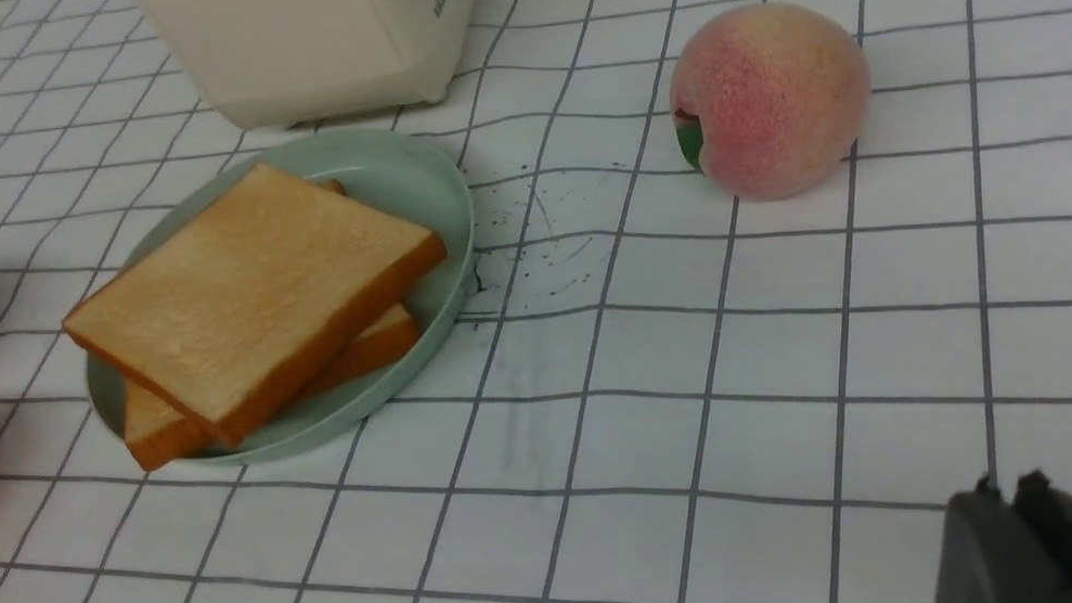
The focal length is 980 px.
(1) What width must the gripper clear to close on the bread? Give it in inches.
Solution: The real width of the bread is roughly 4.5 inches.
